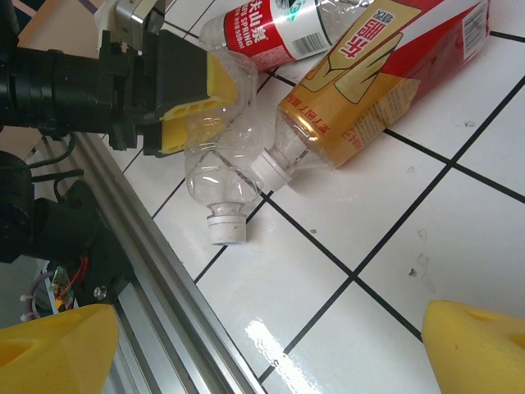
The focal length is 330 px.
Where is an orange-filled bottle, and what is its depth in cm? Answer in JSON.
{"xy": [405, 44], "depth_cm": 19.5}
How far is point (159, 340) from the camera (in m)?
0.280
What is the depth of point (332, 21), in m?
0.264
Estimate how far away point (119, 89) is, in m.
0.216
